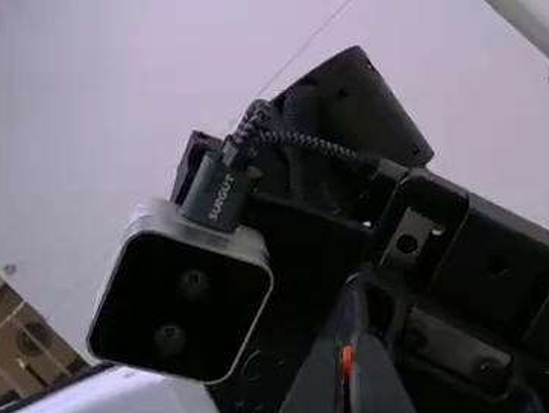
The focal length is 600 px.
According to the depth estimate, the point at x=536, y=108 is eighty-two centimetres from the camera.
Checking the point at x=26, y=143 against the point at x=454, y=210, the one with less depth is the point at x=454, y=210.
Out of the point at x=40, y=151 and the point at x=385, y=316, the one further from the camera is the point at x=40, y=151.
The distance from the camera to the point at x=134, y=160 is eighty-seven centimetres.
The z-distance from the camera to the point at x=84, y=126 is eighty-eight centimetres.
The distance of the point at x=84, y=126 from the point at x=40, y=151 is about seven centimetres.
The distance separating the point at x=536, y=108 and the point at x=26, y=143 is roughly seventy-three centimetres.
